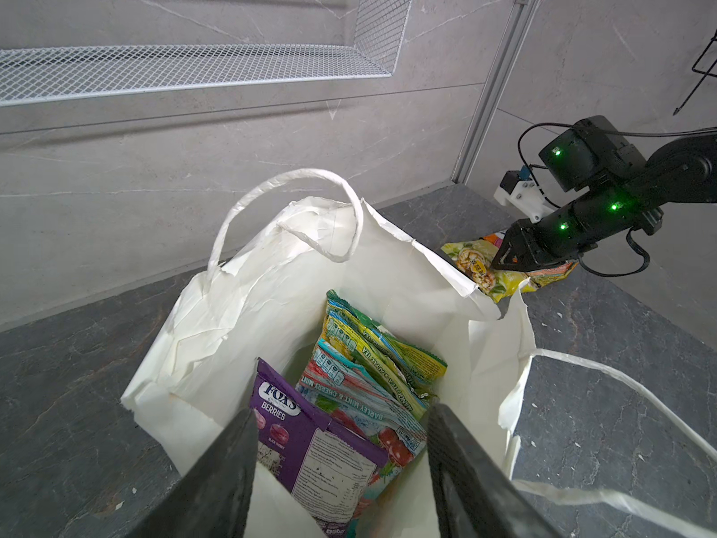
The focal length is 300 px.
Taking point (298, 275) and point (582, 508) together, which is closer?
point (298, 275)

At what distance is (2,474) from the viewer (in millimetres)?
291

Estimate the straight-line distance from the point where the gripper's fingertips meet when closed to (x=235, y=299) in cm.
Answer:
13.0

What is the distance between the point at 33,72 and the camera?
9.49 inches

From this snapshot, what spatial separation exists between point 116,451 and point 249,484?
347mm

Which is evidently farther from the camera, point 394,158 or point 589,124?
point 394,158

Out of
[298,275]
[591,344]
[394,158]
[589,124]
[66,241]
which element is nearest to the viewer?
[298,275]

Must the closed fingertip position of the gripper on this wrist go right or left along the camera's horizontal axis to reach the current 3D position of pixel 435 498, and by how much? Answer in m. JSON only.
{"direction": "right", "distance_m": 0.029}

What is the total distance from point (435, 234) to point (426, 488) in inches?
19.62

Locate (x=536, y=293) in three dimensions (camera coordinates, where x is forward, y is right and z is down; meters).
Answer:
(0.583, 0.330, 0.041)

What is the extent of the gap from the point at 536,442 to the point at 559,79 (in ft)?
2.156

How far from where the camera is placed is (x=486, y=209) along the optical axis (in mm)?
762

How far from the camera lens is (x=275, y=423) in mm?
265

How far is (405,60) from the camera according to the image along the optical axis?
0.548 metres

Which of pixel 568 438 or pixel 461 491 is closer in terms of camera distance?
pixel 461 491

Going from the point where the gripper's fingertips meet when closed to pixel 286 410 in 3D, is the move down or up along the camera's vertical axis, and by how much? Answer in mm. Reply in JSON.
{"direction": "down", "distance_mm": 68}

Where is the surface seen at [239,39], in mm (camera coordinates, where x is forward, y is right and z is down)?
(374, -157, -281)

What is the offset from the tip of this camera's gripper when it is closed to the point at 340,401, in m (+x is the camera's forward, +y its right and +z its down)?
(0.206, -0.013, 0.074)

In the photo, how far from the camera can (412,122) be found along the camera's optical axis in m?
0.653

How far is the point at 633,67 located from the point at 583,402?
1.817 feet

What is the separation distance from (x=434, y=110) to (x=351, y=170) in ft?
0.778

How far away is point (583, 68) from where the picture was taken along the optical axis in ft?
1.985

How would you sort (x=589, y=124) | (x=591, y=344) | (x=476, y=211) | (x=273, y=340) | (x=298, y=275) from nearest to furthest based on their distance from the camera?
(x=298, y=275)
(x=273, y=340)
(x=589, y=124)
(x=591, y=344)
(x=476, y=211)

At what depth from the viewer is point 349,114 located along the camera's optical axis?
54.4 centimetres

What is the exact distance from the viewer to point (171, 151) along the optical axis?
0.405m

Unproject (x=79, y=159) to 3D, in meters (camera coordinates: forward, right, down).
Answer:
(0.349, -0.346, -0.126)
